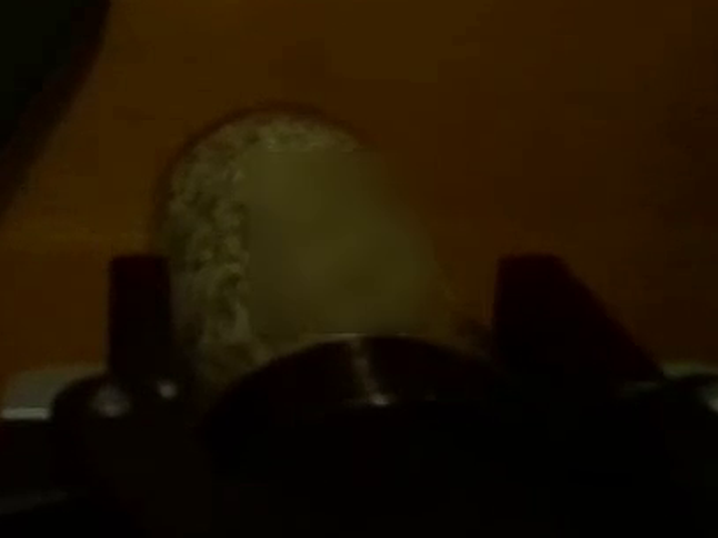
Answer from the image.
Prompt: Estimate the true distance between pixel (x=270, y=156) and the small dark-lidded jar at (x=300, y=240).
a: 1.8 cm
b: 0.9 cm
c: 3.3 cm
d: 6.3 cm
Response: c

Prompt: distance camera the small dark-lidded jar at (x=300, y=240)
a: 31.9 cm
b: 9.2 cm
c: 17.2 cm
d: 5.0 cm
Response: c

Prompt: For this image, determine the depth of pixel (x=680, y=281).
a: 28.6 cm
b: 15.9 cm
Response: a

Prompt: Depth estimate for pixel (x=695, y=166), please.
a: 27.4 cm
b: 14.7 cm
Response: a

